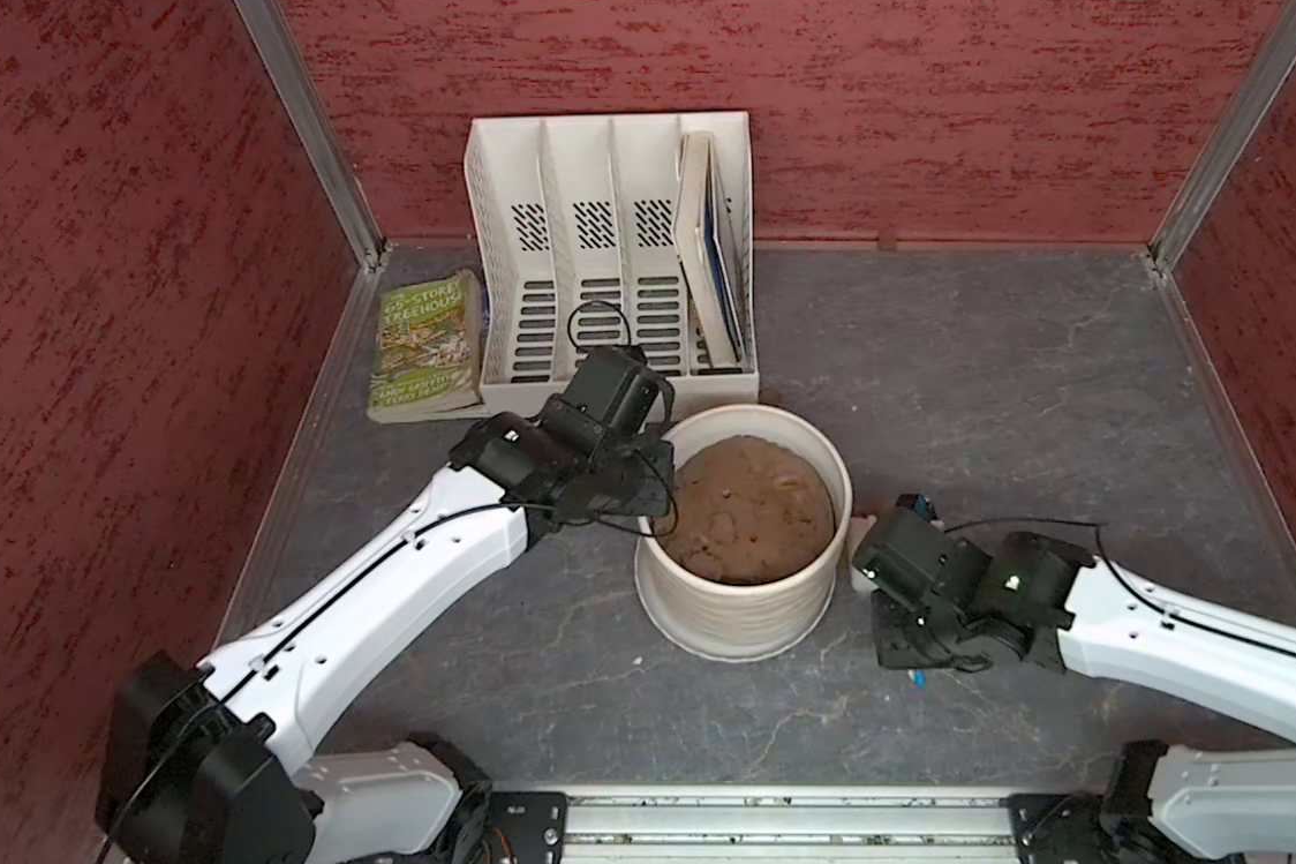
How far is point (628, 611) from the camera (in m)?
0.892
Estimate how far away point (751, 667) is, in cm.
85.6
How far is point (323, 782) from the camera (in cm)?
51.0
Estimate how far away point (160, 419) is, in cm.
82.8
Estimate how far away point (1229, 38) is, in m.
1.011
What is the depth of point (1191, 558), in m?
0.937
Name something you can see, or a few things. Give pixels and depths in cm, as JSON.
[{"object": "book in file rack", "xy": [706, 220], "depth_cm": 91.6}, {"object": "green paperback book", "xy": [427, 347], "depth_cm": 106.5}, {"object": "aluminium base rail", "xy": [612, 844], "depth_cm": 76.7}]
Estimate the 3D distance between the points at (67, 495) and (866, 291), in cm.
91.5
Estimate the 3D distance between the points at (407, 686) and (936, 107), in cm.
91.1
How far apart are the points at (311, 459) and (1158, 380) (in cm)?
109.3
